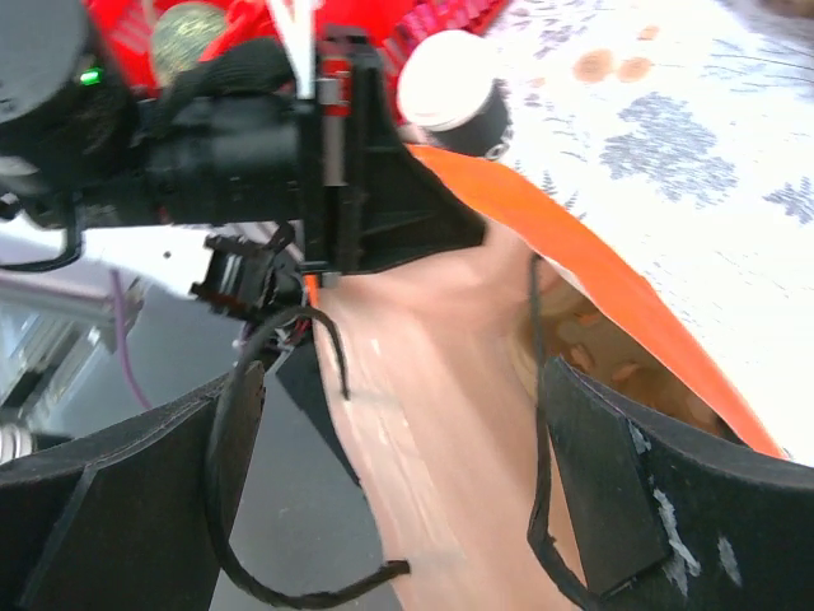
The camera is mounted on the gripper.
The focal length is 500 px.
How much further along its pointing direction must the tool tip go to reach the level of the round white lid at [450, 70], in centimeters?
Roughly 34.9cm ahead of the tips.
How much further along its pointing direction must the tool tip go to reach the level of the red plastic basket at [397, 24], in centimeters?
Roughly 44.2cm ahead of the tips.
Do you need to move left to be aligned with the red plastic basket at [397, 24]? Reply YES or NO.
YES
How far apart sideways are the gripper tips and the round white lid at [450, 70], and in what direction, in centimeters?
Roughly 3.7cm right for the round white lid at [450, 70].
